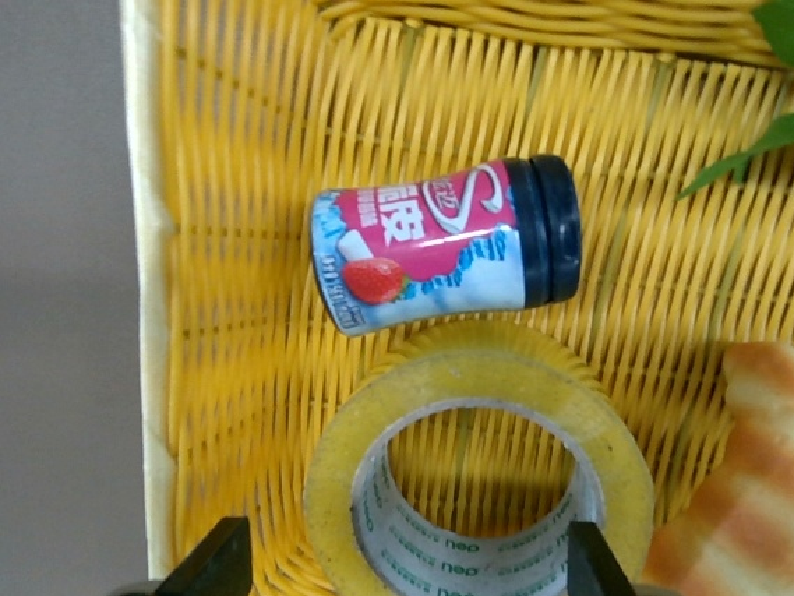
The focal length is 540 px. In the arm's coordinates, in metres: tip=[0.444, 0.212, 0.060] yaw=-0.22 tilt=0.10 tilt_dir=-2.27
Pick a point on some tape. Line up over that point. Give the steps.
Tape: at (477, 492)
Going straight down, the gripper lands at: (429, 451)
Gap right in the image ≈ 0.020 m
Gap up in the image ≈ -0.018 m
Image right, in the arm's axes = (cos(yaw), sin(yaw)) = (cos(-0.22), sin(-0.22)) = (0.976, -0.218)
Image up, in the arm's axes = (-sin(yaw), cos(yaw)) = (0.218, 0.976)
Move = gap right × image right + gap up × image up = 0.020 × (0.976, -0.218) + (-0.018) × (0.218, 0.976) = (0.016, -0.022) m
Target = tip + move = (0.444, 0.212) + (0.016, -0.022) = (0.460, 0.190) m
Length of the move = √(0.016² + (-0.022)²) = 0.027 m
Lined up to begin with (within 0.02 m)? 0.027 ≥ 0.02, so no
